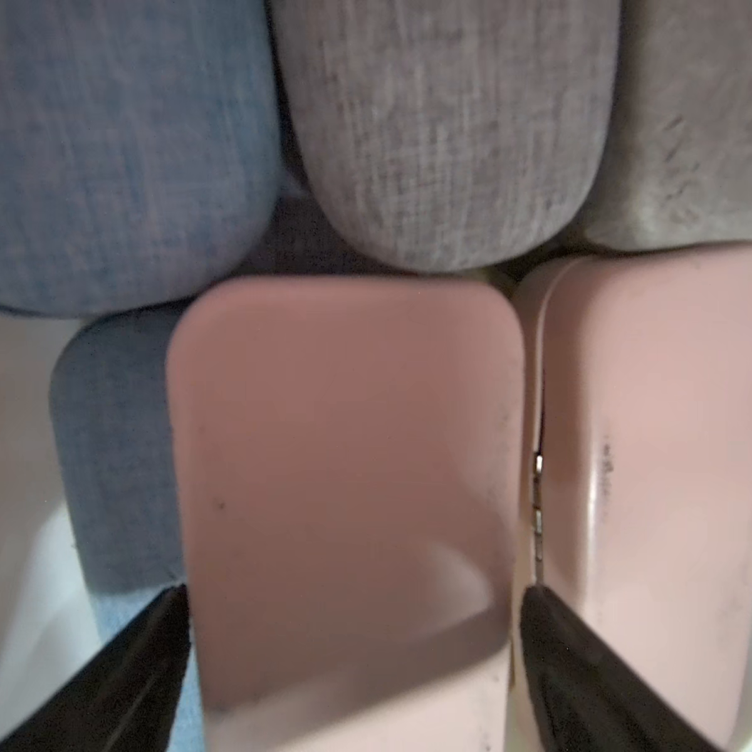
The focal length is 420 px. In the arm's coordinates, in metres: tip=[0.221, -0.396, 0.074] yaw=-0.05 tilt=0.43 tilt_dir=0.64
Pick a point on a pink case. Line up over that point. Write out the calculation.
Pink case: pixel (344, 390)
Where the gripper would land: (350, 610)
Gap right in the image ≈ -0.006 m
Gap up in the image ≈ 0.052 m
Image right, in the arm's axes = (cos(yaw), sin(yaw)) = (cos(-0.05), sin(-0.05)) = (0.999, -0.050)
Image up, in the arm's axes = (-sin(yaw), cos(yaw)) = (0.050, 0.999)
Move = gap right × image right + gap up × image up = -0.006 × (0.999, -0.050) + 0.052 × (0.050, 0.999) = (-0.003, 0.052) m
New position = tip + move = (0.221, -0.396) + (-0.003, 0.052) = (0.218, -0.344) m
Length of the move = √((-0.003)² + 0.052²) = 0.052 m
Lined up before moving (within 0.02 m)? 0.052 ≥ 0.02, so no
